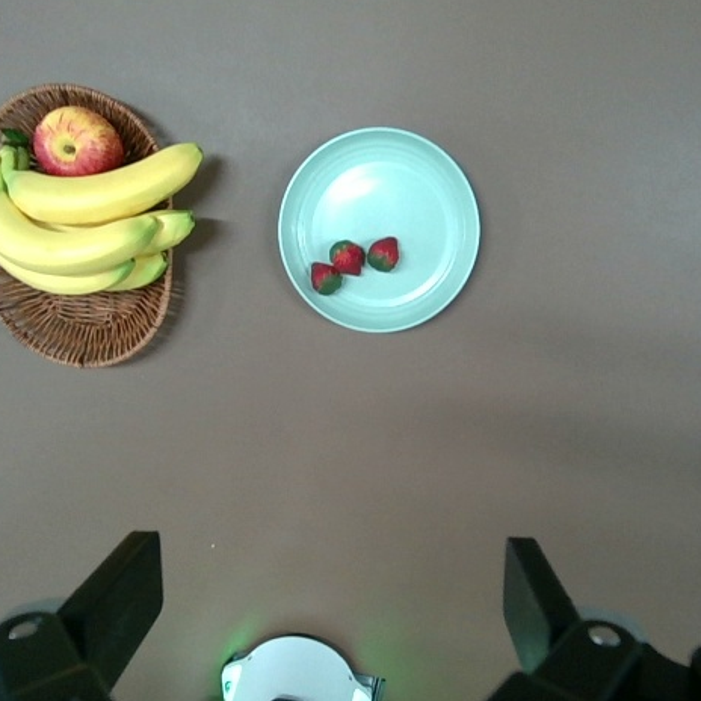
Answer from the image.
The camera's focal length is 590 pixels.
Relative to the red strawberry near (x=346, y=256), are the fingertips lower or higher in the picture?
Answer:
Lower
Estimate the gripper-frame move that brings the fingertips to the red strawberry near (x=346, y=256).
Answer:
Left: 14 millimeters, up: 117 millimeters, forward: 425 millimeters
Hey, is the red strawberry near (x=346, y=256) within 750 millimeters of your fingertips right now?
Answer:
Yep
